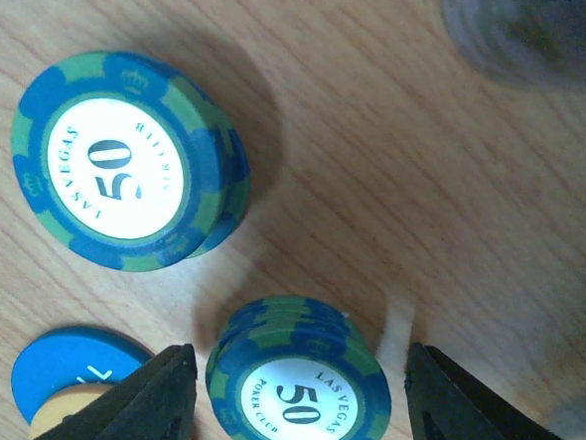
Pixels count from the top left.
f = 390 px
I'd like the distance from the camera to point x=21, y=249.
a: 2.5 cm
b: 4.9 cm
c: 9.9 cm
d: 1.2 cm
c
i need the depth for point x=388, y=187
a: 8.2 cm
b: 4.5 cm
a
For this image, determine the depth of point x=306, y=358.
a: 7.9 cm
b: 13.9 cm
a
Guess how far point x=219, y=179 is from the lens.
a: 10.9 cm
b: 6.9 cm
b
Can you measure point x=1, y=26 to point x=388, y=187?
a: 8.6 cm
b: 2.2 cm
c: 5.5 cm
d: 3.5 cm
a
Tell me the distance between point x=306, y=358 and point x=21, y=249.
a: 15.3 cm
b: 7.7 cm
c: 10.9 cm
b
